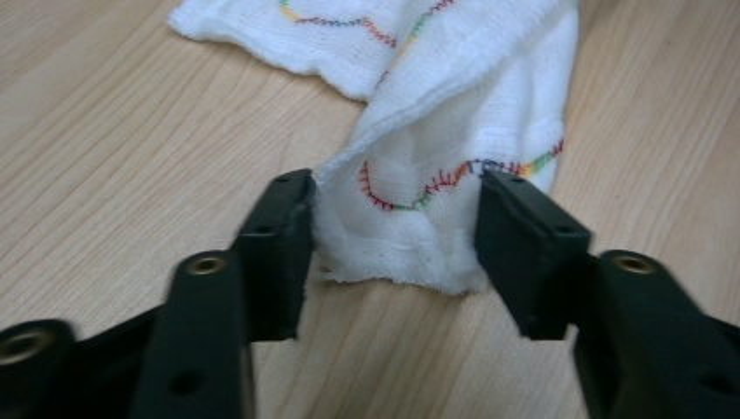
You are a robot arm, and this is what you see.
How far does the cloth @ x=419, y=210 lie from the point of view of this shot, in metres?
0.101 metres
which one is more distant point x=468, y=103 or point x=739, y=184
point x=739, y=184
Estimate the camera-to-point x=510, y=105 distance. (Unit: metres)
0.103 metres
